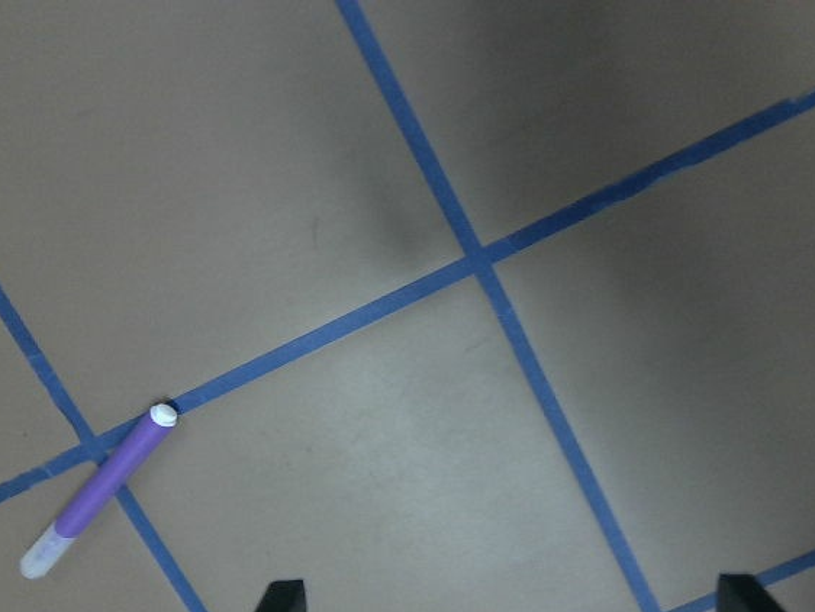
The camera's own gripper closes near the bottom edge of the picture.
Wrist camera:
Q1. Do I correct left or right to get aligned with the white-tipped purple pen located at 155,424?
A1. left

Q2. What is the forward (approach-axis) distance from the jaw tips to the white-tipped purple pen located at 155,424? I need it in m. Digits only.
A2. 0.200

